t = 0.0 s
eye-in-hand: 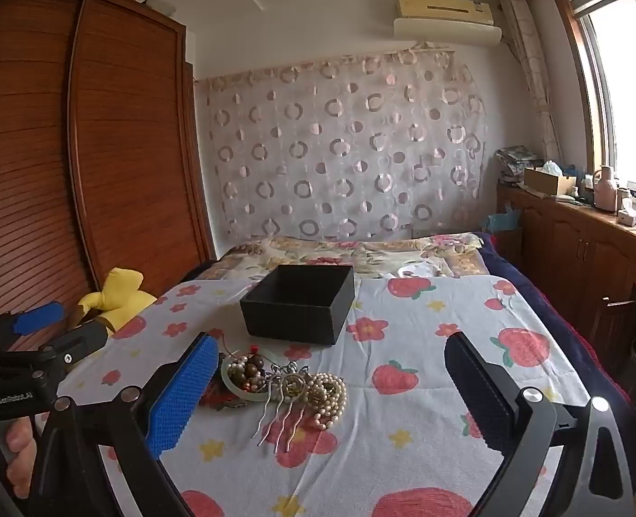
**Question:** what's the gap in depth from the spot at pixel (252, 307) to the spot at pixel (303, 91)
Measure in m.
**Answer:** 1.57 m

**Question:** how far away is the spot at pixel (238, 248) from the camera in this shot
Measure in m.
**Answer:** 1.56 m

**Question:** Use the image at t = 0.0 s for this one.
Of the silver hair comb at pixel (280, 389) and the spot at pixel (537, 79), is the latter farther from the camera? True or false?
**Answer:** true

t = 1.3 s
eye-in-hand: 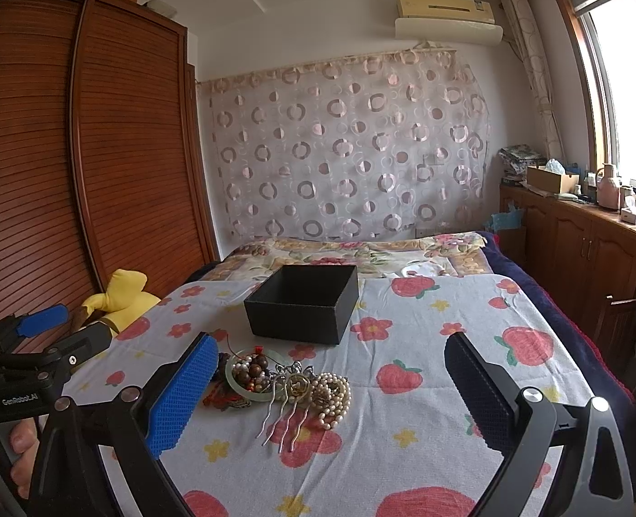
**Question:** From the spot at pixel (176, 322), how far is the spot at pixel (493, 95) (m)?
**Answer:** 2.47 m

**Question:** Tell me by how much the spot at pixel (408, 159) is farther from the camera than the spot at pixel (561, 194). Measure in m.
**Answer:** 0.83 m

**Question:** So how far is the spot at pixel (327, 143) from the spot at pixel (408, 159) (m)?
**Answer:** 0.64 m

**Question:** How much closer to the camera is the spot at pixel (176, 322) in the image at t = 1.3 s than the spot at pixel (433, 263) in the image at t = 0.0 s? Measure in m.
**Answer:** 0.75 m

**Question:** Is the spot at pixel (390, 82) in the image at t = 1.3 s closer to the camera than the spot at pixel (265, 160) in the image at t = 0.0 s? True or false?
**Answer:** true

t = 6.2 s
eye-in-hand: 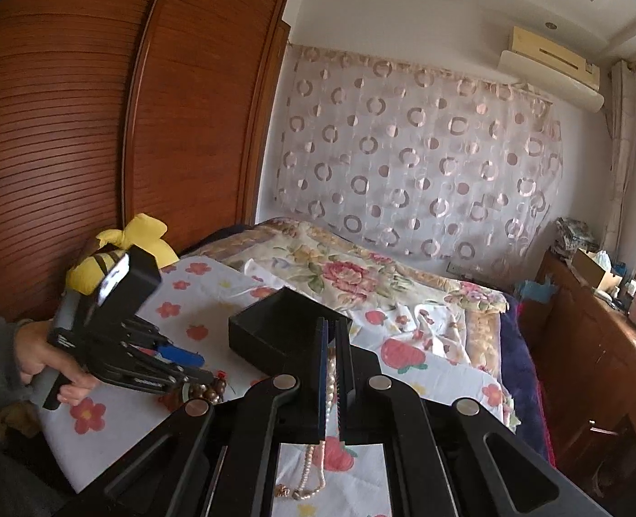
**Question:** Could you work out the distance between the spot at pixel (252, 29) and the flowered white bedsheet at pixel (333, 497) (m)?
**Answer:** 1.57 m

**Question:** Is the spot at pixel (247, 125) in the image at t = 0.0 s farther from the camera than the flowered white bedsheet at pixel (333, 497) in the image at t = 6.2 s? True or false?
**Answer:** true

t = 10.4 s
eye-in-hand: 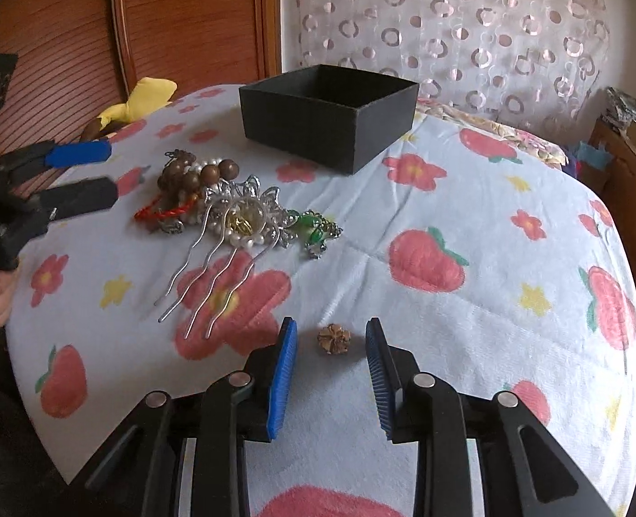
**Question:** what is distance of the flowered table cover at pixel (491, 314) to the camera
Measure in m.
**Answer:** 0.13 m

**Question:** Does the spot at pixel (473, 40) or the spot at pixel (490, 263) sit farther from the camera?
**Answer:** the spot at pixel (473, 40)

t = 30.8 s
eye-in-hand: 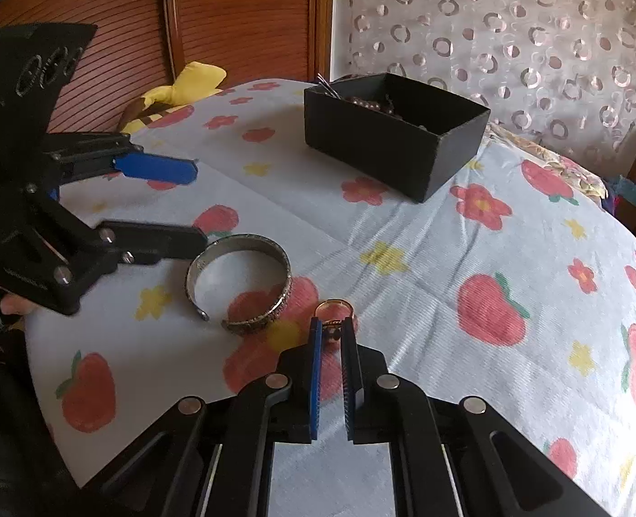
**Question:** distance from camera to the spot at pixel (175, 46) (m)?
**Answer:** 0.60 m

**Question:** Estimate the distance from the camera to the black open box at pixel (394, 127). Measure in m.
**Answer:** 0.17 m

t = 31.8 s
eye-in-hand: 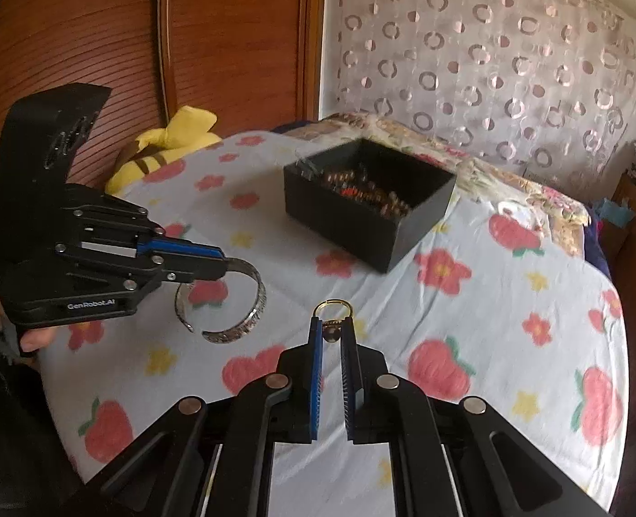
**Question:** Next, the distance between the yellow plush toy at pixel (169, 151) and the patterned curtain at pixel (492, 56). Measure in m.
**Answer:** 1.92 m

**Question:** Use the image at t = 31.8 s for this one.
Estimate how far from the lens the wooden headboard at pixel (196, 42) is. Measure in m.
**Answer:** 0.67 m

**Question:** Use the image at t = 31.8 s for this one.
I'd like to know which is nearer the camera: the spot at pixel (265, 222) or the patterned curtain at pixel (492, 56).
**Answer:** the spot at pixel (265, 222)

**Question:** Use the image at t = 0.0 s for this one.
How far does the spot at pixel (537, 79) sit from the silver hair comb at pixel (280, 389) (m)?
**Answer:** 2.37 m

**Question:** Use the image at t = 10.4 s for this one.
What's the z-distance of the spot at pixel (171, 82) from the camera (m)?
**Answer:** 0.56 m

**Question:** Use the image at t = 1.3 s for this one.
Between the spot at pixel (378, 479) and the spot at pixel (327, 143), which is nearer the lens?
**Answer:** the spot at pixel (378, 479)

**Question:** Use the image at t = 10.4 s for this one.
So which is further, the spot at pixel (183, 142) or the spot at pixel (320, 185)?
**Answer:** the spot at pixel (183, 142)

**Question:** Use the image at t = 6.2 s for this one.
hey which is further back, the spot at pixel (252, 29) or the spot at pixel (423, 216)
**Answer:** the spot at pixel (423, 216)

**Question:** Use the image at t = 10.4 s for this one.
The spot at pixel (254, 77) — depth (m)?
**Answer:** 1.13 m

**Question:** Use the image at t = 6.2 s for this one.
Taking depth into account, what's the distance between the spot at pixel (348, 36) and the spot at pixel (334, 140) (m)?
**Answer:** 0.95 m

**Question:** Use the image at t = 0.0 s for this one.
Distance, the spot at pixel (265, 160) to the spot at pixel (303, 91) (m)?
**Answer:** 0.65 m

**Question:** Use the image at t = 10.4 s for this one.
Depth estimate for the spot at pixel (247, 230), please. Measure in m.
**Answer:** 0.16 m

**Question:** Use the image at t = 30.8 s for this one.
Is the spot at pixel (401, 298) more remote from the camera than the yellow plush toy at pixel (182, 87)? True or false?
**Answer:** false

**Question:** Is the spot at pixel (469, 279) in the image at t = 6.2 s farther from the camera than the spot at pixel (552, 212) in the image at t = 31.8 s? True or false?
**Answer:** true

